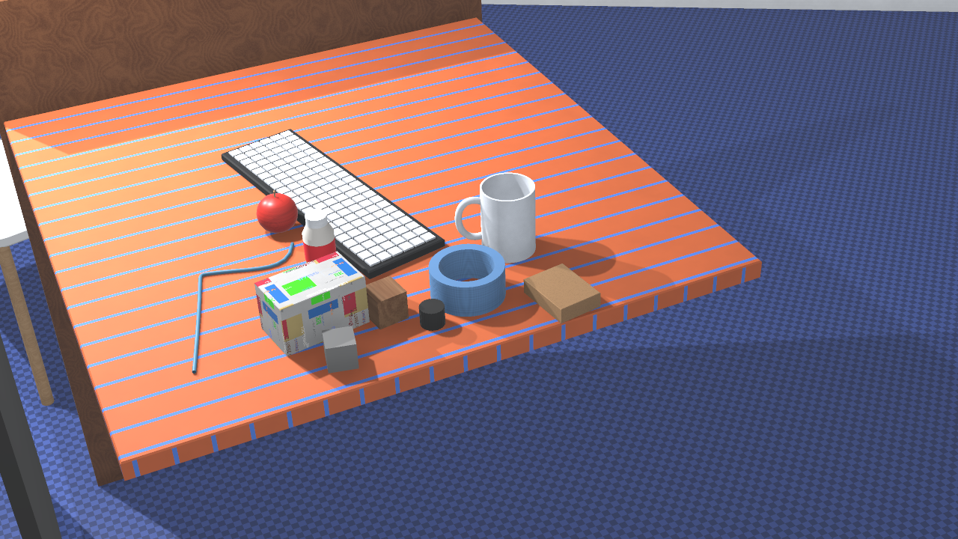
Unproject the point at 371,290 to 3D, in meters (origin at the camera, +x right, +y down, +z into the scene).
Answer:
(-0.141, 0.027, 1.693)

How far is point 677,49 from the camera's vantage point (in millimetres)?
4334

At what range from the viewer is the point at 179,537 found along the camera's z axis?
257.2cm

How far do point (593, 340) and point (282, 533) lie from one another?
2.934 ft

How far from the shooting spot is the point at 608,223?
6.192 feet

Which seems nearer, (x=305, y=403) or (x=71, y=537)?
(x=305, y=403)

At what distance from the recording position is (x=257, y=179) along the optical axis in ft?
6.551

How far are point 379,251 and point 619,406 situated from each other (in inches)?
46.45

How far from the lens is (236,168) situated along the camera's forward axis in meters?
2.039

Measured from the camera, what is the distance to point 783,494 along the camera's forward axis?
2617 mm

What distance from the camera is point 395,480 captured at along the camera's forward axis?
2.685 meters

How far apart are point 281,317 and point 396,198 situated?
403 mm

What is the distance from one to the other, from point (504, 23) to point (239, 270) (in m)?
2.910

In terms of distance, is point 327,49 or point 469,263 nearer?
point 469,263

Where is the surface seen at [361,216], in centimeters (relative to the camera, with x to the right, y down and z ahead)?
(-17.3, -7.8, 189.3)

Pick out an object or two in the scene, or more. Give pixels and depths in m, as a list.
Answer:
- box [562,293]: 1.709 m
- cube [386,302]: 1.678 m

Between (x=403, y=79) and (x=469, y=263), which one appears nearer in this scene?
(x=469, y=263)

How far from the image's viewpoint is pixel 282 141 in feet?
6.851
